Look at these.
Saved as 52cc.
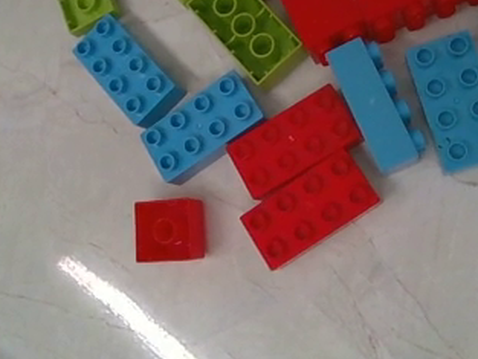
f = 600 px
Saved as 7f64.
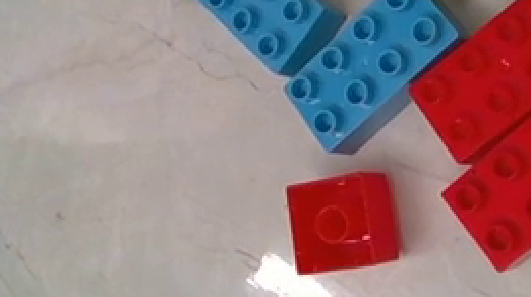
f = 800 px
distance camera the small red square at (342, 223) The z-distance from the camera to the small red square at (342, 223) is 27.7 centimetres.
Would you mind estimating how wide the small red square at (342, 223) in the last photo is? The breadth of the small red square at (342, 223) in the last photo is about 3.7 centimetres.
